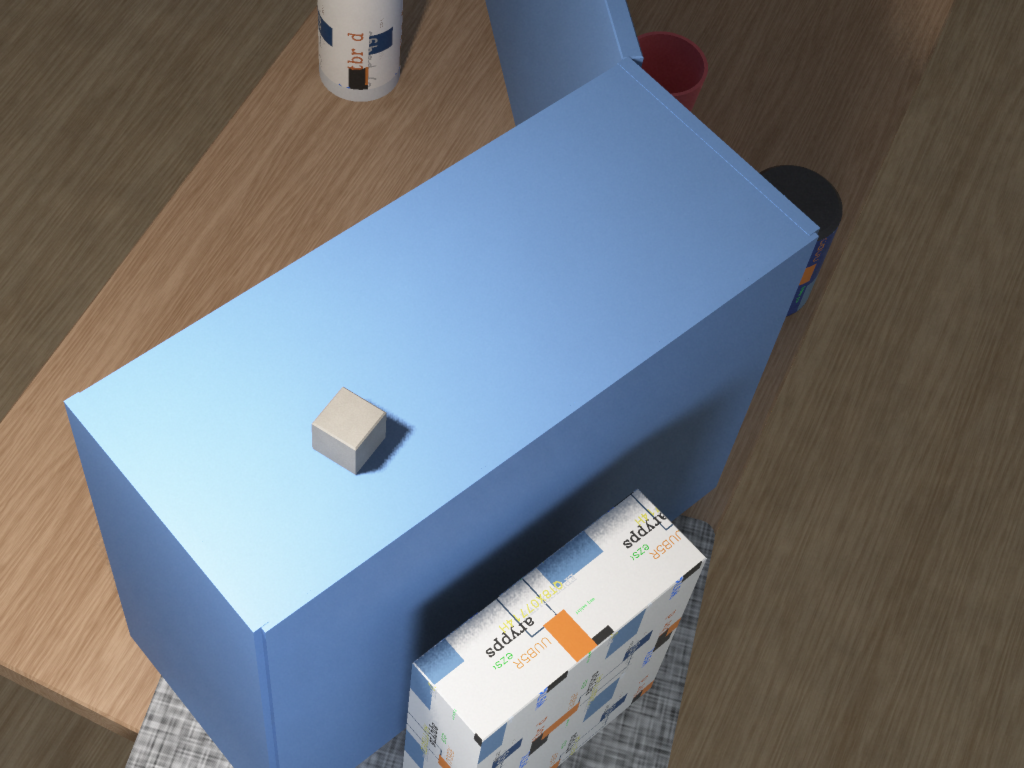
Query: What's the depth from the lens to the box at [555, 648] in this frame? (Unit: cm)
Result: 91.8 cm or so.
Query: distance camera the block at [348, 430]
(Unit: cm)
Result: 83.0 cm from the camera.
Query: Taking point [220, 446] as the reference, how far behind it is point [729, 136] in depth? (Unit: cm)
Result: Depth difference is 55.3 cm.
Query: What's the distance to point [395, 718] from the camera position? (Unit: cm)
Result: That's 106.9 cm.
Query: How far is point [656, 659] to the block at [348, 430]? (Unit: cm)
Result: It's about 33.9 cm.
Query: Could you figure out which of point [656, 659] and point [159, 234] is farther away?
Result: Point [159, 234] is deeper.
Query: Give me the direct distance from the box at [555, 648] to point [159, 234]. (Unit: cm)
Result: I get 55.5 cm.
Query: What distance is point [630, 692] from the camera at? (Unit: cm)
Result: It's about 109.1 cm away.
